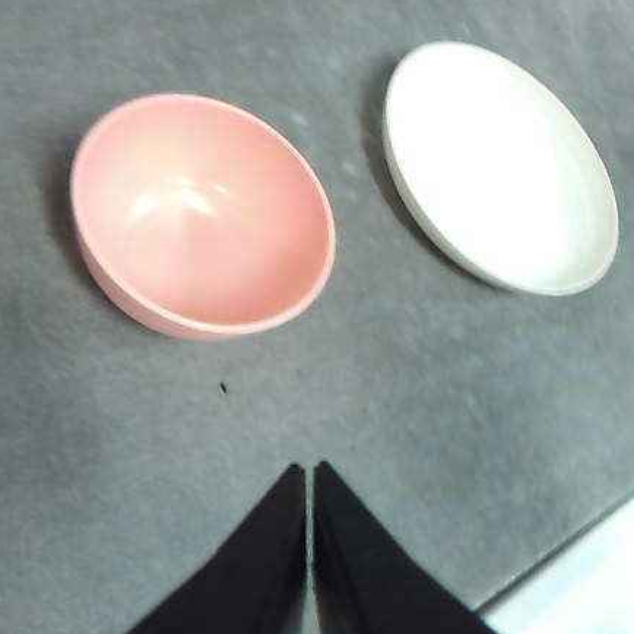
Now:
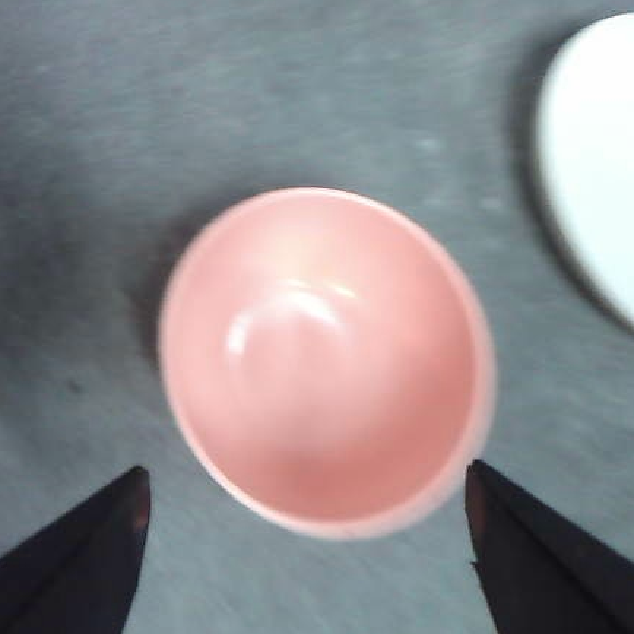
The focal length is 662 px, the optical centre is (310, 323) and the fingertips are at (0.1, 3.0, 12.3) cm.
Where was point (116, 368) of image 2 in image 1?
[25, 240]
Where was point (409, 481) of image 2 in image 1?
[268, 314]
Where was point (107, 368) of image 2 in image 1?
[17, 240]
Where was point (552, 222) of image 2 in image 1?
[391, 179]
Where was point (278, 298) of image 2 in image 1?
[167, 192]
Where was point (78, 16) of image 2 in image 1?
out of view
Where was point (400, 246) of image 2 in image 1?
[271, 152]
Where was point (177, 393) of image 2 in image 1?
[81, 220]
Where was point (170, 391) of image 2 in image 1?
[78, 221]
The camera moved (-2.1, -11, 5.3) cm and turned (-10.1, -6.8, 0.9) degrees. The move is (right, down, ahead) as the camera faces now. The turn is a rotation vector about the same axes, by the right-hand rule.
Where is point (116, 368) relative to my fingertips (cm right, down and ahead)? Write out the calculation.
Match in image 1: (25, 240)
Lens distortion: small
Without the rotation = (25, 240) rotated by (10.1, 6.8, -0.9) degrees = (103, 128)
Shift in y = 128 − 368 = -240 px
Pixels from centre = 128 − 323 = -195 px
Depth = (focal length × move down − pixels from centre × move ahead) ÷ shift = (662 × (-11) − (-195) × 5.3) ÷ (-240) = (-7282 − (-1033.5)) ÷ (-240) = -6248.5 ÷ (-240) = 26.0 cm
Right of the camera = (x − centre x) × depth ÷ focal length = (116 − 310) × 26.0 ÷ 662 = -7.6 cm
Down from the camera = (y − centre y) × depth ÷ focal length = (368 − 323) × 26.0 ÷ 662 = 1.8 cm
Offset = (right, down, depth) − fingertips = (-7.6, 1.8, 26.0) − (0.1, 3.0, 12.3) = (-7.7, -1.2, 13.7) cm
Would the fingertips close on that exact spot? no
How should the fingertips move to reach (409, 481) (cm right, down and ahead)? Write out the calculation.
Match in image 1: (268, 314)
Lens distortion: small
Without the rotation = (268, 314) rotated by (10.1, 6.8, -0.9) degrees = (346, 196)
Shift in y = 196 − 481 = -285 px
Pixels from centre = 196 − 323 = -127 px
Depth = (focal length × move down − pixels from centre × move ahead) ÷ shift = (662 × (-11) − (-127) × 5.3) ÷ (-285) = (-7282 − (-673.1)) ÷ (-285) = -6608.9 ÷ (-285) = 23.2 cm
Right of the camera = (x − centre x) × depth ÷ focal length = (409 − 310) × 23.2 ÷ 662 = 3.5 cm
Down from the camera = (y − centre y) × depth ÷ focal length = (481 − 323) × 23.2 ÷ 662 = 5.5 cm
Offset = (right, down, depth) − fingertips = (3.5, 5.5, 23.2) − (0.1, 3.0, 12.3) = (3.4, 2.5, 10.9) cm
Would the fingertips close on that exact spot? no
